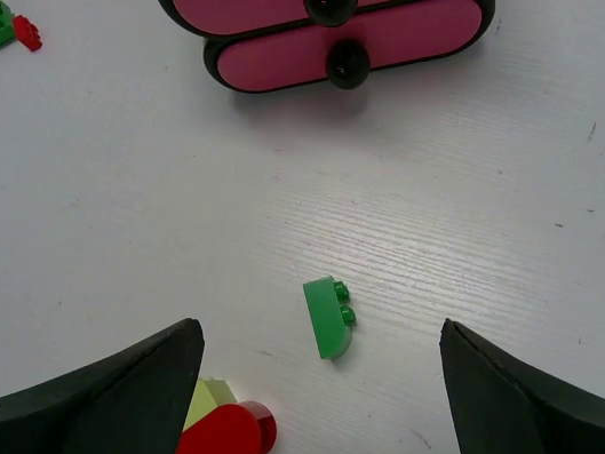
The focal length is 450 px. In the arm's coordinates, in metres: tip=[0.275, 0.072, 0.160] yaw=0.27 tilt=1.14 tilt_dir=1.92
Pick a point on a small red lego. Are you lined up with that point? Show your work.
Small red lego: pixel (25, 31)
Going straight down, the gripper lands at: (371, 361)
Gap right in the picture ≈ -0.295 m
Gap up in the picture ≈ 0.281 m
Picture right, in the arm's axes = (cos(yaw), sin(yaw)) = (cos(0.27), sin(0.27)) = (0.964, 0.267)
Picture up, in the arm's axes = (-sin(yaw), cos(yaw)) = (-0.267, 0.964)
Move = gap right × picture right + gap up × picture up = -0.295 × (0.964, 0.267) + 0.281 × (-0.267, 0.964) = (-0.359, 0.192) m
Goal = tip + move = (0.275, 0.072) + (-0.359, 0.192) = (-0.084, 0.264) m
Distance to move = √((-0.359)² + 0.192²) = 0.407 m
Lined up (within 0.02 m)? 0.407 ≥ 0.02, so no
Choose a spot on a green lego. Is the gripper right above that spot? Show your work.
Green lego: pixel (325, 294)
Going straight down, the gripper lands at: (371, 361)
Gap right in the picture ≈ -0.025 m
Gap up in the picture ≈ 0.038 m
Picture right, in the arm's axes = (cos(yaw), sin(yaw)) = (cos(0.27), sin(0.27)) = (0.964, 0.267)
Picture up, in the arm's axes = (-sin(yaw), cos(yaw)) = (-0.267, 0.964)
Move = gap right × picture right + gap up × picture up = -0.025 × (0.964, 0.267) + 0.038 × (-0.267, 0.964) = (-0.034, 0.030) m
Goal = tip + move = (0.275, 0.072) + (-0.034, 0.030) = (0.241, 0.102) m
Distance to move = √((-0.034)² + 0.030²) = 0.045 m
Lined up (within 0.02 m)? 0.045 ≥ 0.02, so no
